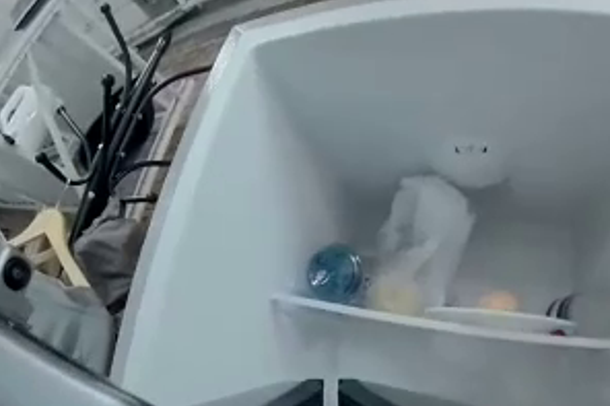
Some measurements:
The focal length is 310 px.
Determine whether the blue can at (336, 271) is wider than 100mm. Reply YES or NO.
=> NO.
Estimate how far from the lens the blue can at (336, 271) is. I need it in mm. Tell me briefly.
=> Close to 353mm.
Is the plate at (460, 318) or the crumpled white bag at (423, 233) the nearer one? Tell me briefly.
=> Should be the plate.
